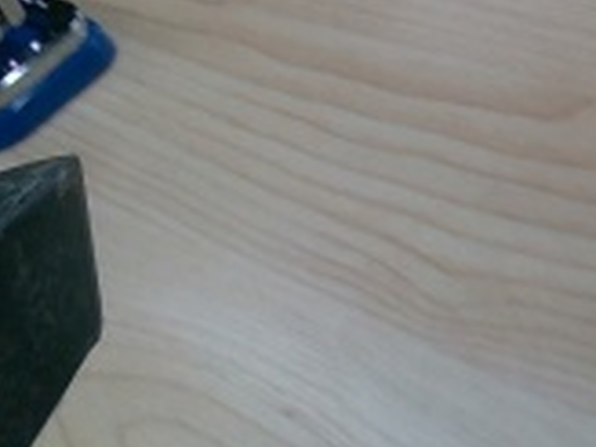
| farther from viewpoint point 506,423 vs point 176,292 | Point 176,292 |
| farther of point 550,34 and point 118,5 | Point 118,5 |
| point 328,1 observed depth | 25.7 centimetres |
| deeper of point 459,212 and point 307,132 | Point 307,132 |
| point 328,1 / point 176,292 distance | 11.4 centimetres |
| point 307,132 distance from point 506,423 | 9.9 centimetres |
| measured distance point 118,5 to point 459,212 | 16.1 centimetres |
